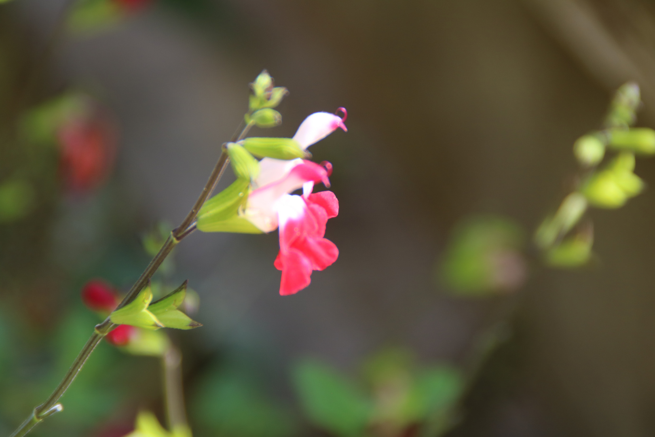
camera to pixel (x=603, y=187) distance pls 5.0 inches.
Pixel (x=152, y=346) or the salvia blossom seen at (x=295, y=208): which one is farther away from the camera? Pixel (x=152, y=346).
How far away from the viewer does the pair of leaves seen at (x=155, y=311) sit? 3.3 inches.
